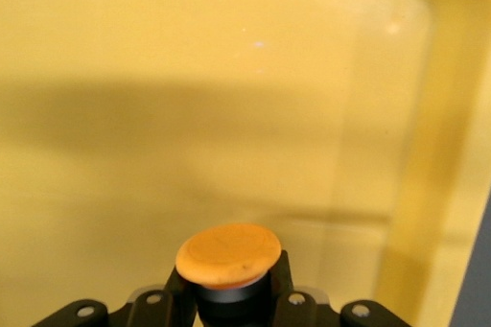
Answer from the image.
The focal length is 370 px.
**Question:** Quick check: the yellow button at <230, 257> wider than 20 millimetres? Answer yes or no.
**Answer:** Yes.

